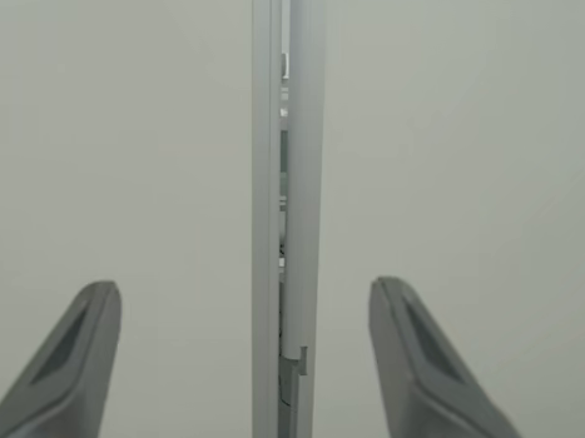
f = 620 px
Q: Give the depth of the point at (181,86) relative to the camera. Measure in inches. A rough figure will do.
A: 23 in.
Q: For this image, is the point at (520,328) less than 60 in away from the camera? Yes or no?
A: Yes.
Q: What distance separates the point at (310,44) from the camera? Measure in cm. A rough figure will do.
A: 59 cm.
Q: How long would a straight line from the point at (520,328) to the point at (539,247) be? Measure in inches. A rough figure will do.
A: 4 in.
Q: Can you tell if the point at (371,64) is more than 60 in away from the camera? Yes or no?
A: No.
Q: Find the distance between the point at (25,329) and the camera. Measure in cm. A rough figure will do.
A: 59 cm.
